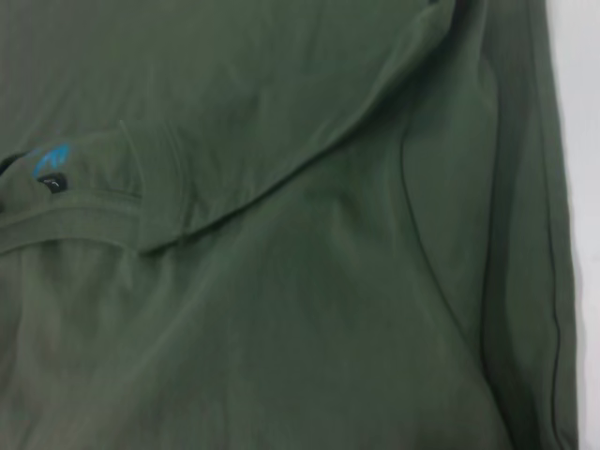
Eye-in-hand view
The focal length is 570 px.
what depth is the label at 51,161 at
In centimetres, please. 34.2 cm
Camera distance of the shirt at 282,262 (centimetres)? 26.2 cm
